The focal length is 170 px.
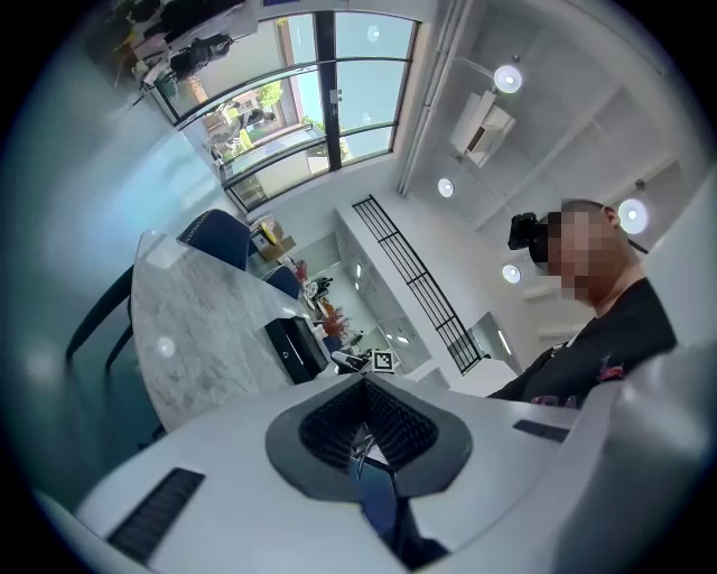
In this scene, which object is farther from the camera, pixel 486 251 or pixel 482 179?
pixel 486 251

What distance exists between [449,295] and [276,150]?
17.850 feet

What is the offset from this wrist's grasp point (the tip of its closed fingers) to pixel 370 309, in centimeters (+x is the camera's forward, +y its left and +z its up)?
(597.0, -36.5, -67.8)

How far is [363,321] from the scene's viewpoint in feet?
19.905

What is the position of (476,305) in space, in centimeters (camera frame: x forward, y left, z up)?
(437.6, -340.2, -45.8)

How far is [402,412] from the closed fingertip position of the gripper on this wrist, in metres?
0.042

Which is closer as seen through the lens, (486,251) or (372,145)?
(372,145)

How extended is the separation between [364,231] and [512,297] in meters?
5.064

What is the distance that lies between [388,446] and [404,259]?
4.789 metres

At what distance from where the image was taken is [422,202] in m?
4.909

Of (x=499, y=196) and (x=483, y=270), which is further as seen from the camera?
(x=483, y=270)

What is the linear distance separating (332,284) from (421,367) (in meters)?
4.120

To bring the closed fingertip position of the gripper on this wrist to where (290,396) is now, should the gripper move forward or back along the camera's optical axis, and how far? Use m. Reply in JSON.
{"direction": "back", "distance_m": 0.035}

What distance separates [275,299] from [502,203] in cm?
532.7

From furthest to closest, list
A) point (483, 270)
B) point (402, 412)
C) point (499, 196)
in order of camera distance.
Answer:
1. point (483, 270)
2. point (499, 196)
3. point (402, 412)

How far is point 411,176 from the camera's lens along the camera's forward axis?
4.460 meters

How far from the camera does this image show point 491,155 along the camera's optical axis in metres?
2.495

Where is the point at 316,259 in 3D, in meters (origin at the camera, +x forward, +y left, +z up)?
(6.009, 1.579, 1.101)

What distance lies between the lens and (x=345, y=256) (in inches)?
239.16

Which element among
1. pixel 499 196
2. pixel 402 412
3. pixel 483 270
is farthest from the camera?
pixel 483 270

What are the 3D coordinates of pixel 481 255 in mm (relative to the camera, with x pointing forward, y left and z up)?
(4530, -3730, 1072)

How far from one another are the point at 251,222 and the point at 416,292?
4486 mm

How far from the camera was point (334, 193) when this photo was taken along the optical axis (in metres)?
4.145

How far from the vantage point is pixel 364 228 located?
468.6cm

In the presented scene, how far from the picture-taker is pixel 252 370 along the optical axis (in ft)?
1.093

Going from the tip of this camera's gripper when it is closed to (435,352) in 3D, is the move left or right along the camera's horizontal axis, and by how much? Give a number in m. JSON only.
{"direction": "right", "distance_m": 1.999}

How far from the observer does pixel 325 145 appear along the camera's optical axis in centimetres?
304.3
